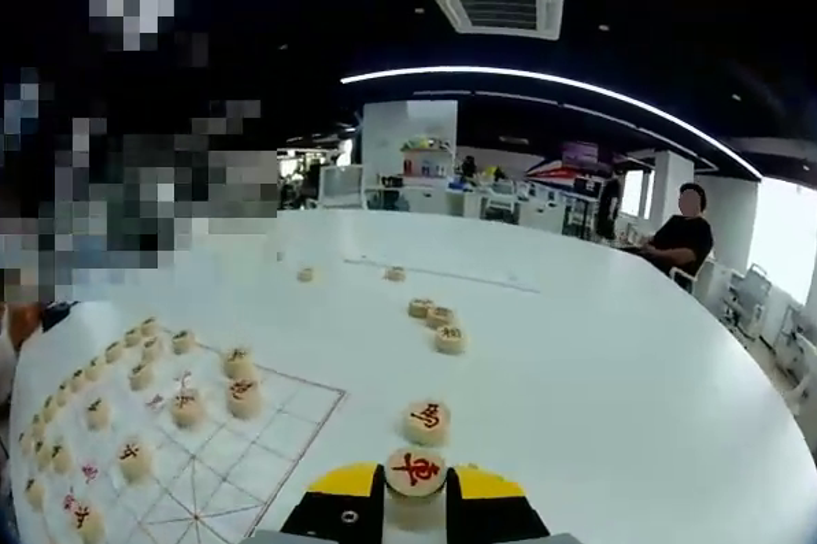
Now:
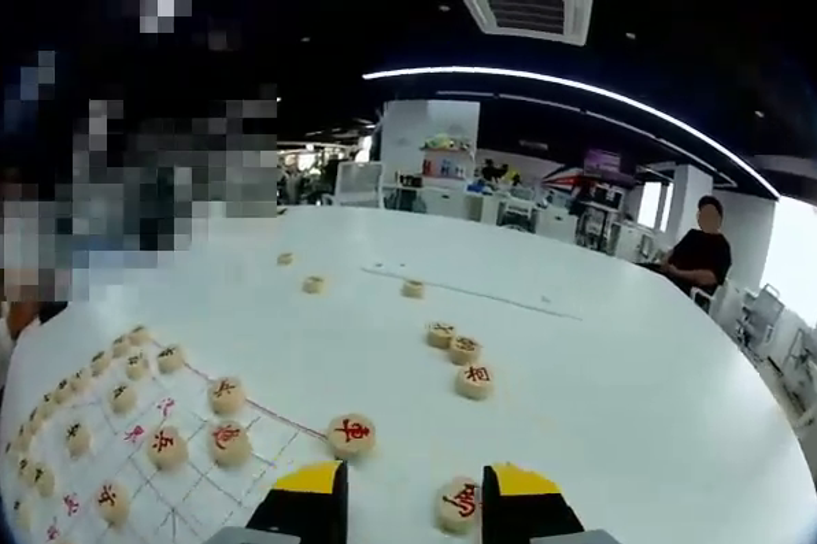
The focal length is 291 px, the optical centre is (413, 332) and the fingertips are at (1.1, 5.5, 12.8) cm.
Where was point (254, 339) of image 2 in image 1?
[258, 319]
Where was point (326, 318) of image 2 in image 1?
[320, 300]
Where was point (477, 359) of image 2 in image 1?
[452, 322]
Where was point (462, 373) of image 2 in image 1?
[438, 333]
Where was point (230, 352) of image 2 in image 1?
[238, 331]
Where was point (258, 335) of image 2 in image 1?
[261, 316]
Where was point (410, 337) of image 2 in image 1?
[392, 312]
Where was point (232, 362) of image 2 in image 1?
[240, 338]
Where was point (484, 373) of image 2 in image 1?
[458, 332]
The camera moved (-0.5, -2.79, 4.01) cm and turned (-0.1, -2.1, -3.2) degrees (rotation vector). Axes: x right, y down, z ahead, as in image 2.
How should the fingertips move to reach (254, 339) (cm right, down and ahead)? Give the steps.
Match in image 1: (258, 319)
Lens distortion: too large to triangulate
Depth by eye: about 23.6 cm
Right of the camera: about -14.4 cm
Down from the camera: about 0.6 cm
From the fingertips = (right, down, depth) - fingertips = (-14.4, 0.6, 23.6) - (1.1, 5.5, 12.8) = (-15.5, -4.9, 10.8) cm
Between the fingers? no
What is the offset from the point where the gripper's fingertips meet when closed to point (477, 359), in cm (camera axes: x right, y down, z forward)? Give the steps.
Match in image 1: (452, 322)
Lens distortion: small
Without the rotation = (452, 322) rotated by (0.1, 2.1, 3.2) degrees = (463, 324)
Parallax in y = 324 - 359 = -35 px
Pixels from centre = 324 - 332 = -8 px
Depth = (focal length * move down - pixels from centre * move ahead) / parallax = (291 * (-2.79) - (-8) * 4.01) / (-35) = (-811.89 - (-32.08)) / (-35) = -779.81 / (-35) = 22.3 cm
Right of the camera: about 5.1 cm
Down from the camera: about 2.1 cm
From the fingertips = (right, down, depth) - fingertips = (5.1, 2.1, 22.3) - (1.1, 5.5, 12.8) = (4.0, -3.4, 9.5) cm
Between the fingers? no
